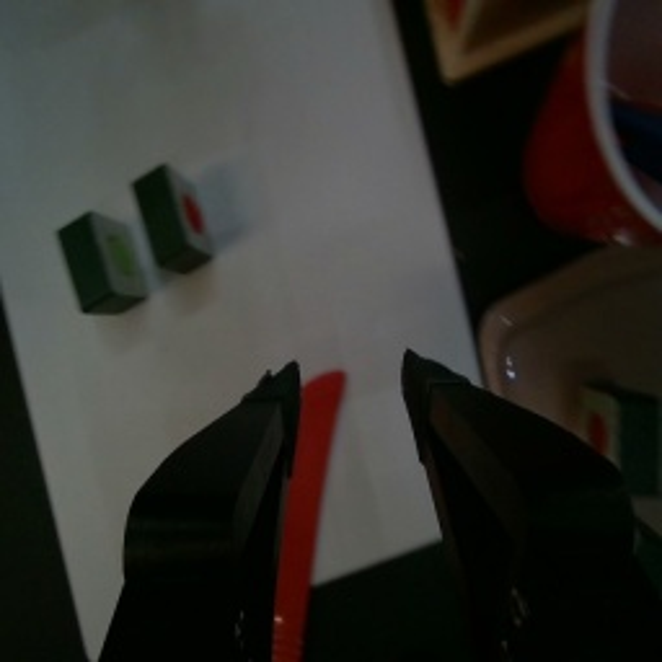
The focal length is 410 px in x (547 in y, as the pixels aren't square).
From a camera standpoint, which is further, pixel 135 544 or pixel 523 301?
pixel 523 301

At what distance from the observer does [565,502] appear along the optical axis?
0.071m

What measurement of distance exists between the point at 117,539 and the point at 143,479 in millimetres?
34

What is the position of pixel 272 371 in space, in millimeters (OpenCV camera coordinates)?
(-37, 18, 246)

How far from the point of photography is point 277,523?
11.1 centimetres

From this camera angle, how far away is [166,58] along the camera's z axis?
0.831 feet

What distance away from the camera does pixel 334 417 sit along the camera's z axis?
242mm

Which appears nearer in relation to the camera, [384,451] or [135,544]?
[135,544]

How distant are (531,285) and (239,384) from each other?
17.8 centimetres

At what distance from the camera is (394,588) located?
0.785 feet

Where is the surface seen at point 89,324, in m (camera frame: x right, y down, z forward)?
(-0.156, -0.004, 0.257)

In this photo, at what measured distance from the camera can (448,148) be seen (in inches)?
9.42

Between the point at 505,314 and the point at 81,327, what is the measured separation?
0.862 feet

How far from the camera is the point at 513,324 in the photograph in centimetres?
23.4

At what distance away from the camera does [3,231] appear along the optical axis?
0.862ft

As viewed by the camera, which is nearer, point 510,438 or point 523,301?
point 510,438

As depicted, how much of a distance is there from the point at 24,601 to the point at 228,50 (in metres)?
0.294

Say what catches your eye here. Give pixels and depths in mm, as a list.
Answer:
- red knife (306,508): 243 mm
